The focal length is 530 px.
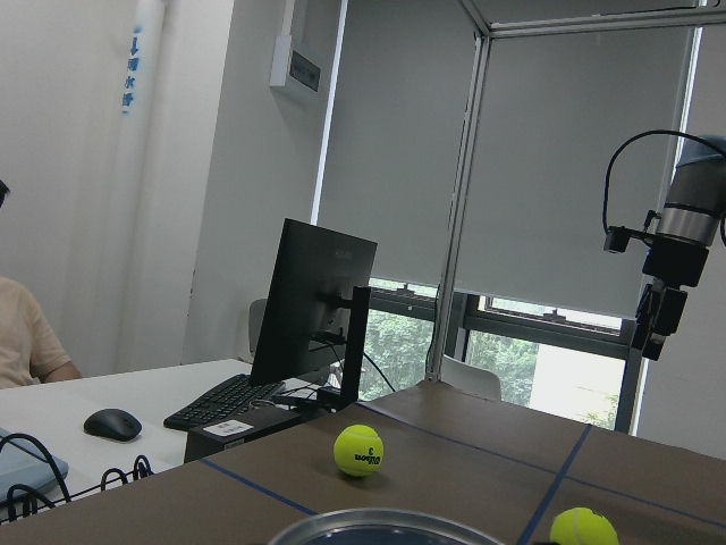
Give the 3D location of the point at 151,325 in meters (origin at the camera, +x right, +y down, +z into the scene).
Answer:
(-0.943, 0.225, 2.347)

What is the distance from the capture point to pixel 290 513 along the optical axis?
598 millimetres

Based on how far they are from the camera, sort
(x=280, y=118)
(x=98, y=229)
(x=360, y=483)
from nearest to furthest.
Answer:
(x=360, y=483), (x=98, y=229), (x=280, y=118)

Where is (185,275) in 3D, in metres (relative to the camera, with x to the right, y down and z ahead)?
(-0.767, 0.003, 2.275)

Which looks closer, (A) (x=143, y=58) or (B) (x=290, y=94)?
(A) (x=143, y=58)

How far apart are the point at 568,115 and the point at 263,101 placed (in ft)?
4.626

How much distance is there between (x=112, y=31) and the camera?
2.392 metres

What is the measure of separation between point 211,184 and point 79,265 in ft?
2.531

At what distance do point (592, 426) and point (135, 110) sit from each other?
7.111 ft

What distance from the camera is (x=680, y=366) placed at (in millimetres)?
2139

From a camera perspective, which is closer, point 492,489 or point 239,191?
point 492,489

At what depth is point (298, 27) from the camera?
2.579m

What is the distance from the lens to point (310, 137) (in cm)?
283.4

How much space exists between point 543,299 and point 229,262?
1.459 m

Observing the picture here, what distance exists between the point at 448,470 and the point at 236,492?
1.078 feet

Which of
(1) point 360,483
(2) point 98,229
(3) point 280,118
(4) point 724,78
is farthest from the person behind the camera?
(3) point 280,118

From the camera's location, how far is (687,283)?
0.739 m

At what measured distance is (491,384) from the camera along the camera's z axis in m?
2.037

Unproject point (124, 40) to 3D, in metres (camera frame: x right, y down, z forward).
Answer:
(-1.079, -1.059, 2.373)

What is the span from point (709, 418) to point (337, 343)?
1.725 metres

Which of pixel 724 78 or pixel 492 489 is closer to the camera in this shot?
pixel 492 489

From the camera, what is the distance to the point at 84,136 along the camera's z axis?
246.6cm

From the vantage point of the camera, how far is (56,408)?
106.6 centimetres
